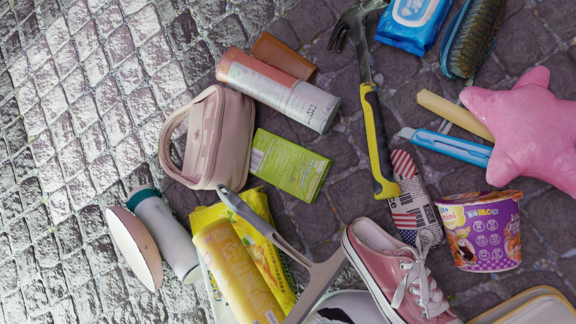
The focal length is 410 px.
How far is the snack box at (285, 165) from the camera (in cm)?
74.9
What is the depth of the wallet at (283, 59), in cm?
77.1
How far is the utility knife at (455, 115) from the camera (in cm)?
62.4
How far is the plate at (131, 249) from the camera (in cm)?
81.9
